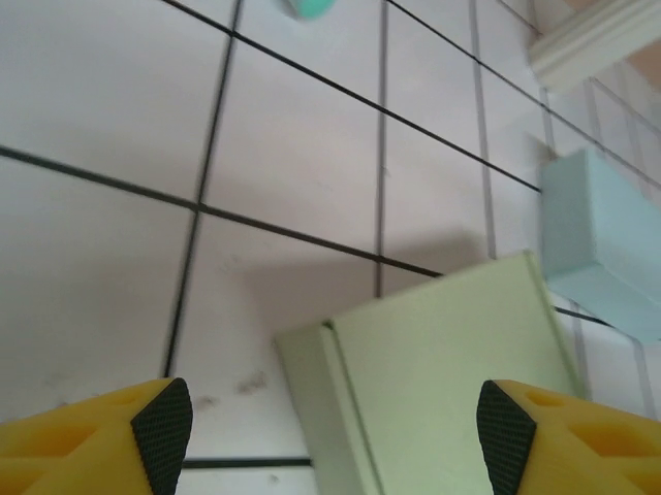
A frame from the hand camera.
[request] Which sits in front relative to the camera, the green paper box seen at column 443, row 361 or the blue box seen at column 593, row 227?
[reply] green paper box
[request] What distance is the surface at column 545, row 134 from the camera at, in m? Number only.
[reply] 0.374
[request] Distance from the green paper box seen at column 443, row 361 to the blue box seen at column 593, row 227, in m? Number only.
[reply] 0.187
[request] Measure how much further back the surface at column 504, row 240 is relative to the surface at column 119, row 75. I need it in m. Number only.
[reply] 0.122
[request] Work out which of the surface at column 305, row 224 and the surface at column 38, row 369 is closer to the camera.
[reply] surface at column 38, row 369
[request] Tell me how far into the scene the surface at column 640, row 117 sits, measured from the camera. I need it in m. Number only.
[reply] 0.539
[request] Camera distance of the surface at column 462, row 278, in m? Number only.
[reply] 0.197
